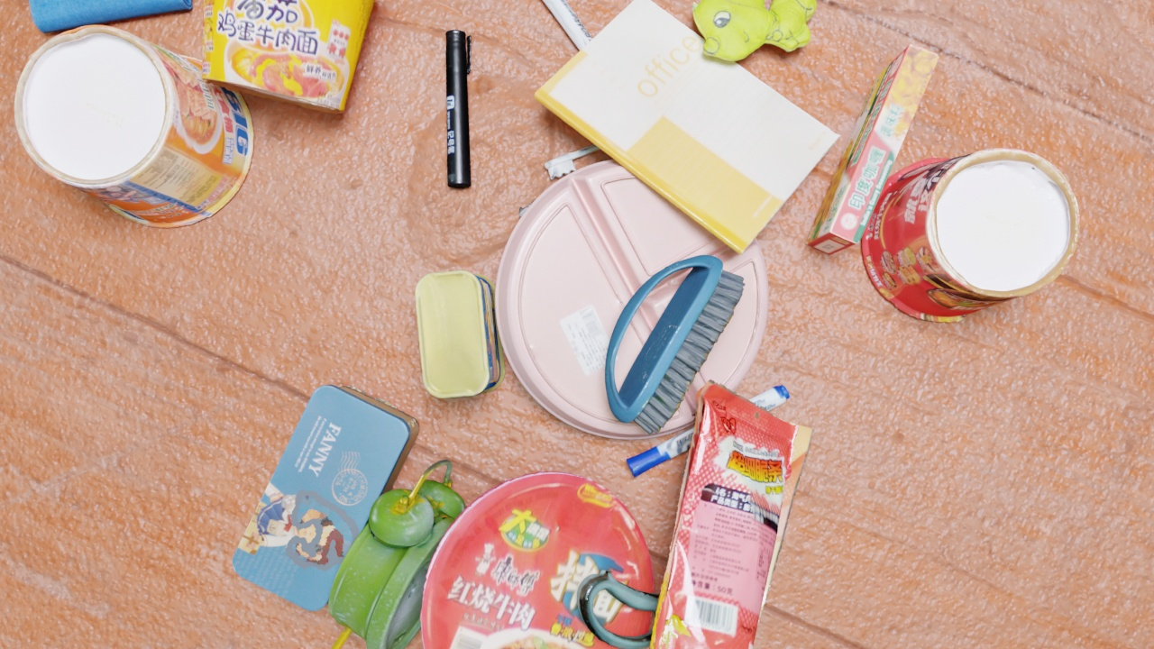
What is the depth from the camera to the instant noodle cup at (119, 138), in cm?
65.9
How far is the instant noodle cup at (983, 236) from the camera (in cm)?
63.9
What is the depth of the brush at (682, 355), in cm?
62.3
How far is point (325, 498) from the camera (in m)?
0.644
